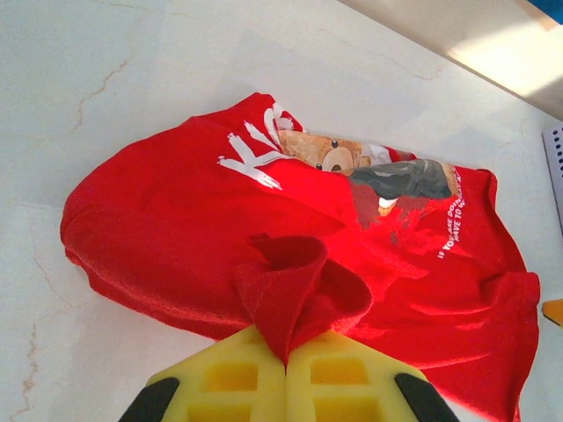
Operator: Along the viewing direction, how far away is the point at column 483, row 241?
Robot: ~475 mm
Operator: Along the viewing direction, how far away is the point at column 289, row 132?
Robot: ~371 mm
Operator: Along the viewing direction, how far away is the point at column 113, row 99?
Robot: ~318 mm
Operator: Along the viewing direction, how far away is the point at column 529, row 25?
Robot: ~521 mm
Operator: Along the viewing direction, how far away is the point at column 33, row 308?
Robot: ~253 mm
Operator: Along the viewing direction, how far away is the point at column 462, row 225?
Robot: ~451 mm
